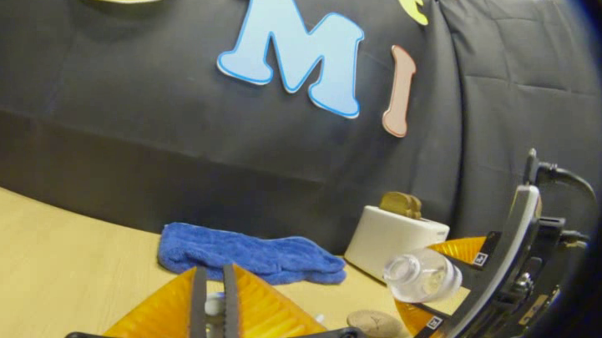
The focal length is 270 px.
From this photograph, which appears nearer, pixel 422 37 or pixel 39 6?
pixel 39 6

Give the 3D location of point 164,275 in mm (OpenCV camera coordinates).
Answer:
(-183, 183, 323)

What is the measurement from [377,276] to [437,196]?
0.505 metres

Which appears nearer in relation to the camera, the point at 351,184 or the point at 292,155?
the point at 292,155

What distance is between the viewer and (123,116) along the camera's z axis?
1.333 ft

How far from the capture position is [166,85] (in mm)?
444

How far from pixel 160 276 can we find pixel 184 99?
371 millimetres

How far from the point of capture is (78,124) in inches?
14.12

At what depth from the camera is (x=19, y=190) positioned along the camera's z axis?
0.309m

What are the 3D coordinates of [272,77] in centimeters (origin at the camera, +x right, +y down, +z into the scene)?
(-5.4, -22.9, 55.8)

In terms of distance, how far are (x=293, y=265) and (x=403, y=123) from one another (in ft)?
1.922

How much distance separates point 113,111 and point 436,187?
1017mm

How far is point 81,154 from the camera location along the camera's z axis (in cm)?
37.2

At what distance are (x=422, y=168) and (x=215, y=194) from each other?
2.252ft

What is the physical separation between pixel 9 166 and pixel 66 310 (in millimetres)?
414

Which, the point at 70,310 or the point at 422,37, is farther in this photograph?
the point at 422,37

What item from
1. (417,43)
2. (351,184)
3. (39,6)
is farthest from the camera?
(417,43)

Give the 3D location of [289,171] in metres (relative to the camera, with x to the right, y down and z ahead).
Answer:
(-0.026, 0.006, 0.597)

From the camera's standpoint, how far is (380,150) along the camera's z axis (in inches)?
29.19

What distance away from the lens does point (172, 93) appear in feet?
1.481

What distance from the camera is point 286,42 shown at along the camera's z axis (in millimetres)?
571

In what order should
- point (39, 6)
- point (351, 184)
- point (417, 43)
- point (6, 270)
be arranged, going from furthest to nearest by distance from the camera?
point (417, 43) > point (351, 184) > point (39, 6) > point (6, 270)

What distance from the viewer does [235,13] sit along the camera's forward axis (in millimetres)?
505
